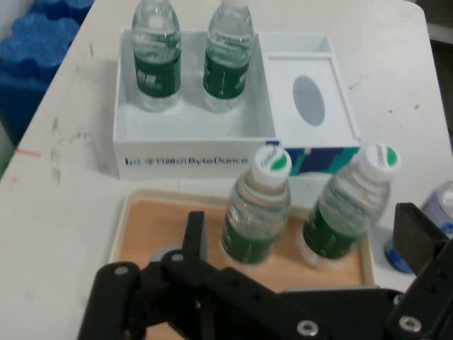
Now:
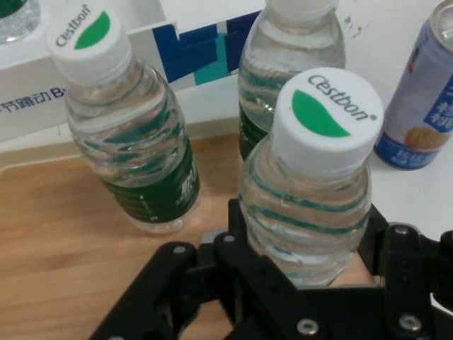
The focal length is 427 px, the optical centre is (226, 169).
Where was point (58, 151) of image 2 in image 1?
[178, 197]
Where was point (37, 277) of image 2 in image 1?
hidden
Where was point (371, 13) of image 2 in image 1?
[399, 160]
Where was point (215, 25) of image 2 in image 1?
[304, 148]
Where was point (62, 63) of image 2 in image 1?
[260, 174]
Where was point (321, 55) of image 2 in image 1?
[376, 196]
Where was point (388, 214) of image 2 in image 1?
hidden
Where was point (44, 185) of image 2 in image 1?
[165, 217]
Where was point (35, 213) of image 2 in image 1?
[157, 234]
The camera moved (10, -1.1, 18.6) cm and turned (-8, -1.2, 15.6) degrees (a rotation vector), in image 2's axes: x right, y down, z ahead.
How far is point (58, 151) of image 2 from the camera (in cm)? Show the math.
In image 1: (178, 197)
Lens distortion: small
Corrected for the turn = (178, 197) rotated by (8, 1.2, -15.6) degrees = (188, 149)
Shift in x = 188 - 58 = 130 px
Pixels from centre = 188 - 226 = -38 px
Depth = (focal length * move right - pixels from centre * move ahead) / shift = (427 * 10 - (-38) * 18.6) / 130 = (4270 - (-706.8)) / 130 = 4976.8 / 130 = 38.3 cm
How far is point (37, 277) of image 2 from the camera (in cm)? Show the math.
In image 1: hidden, so can't triangulate
Estimated depth ~ 33.9 cm
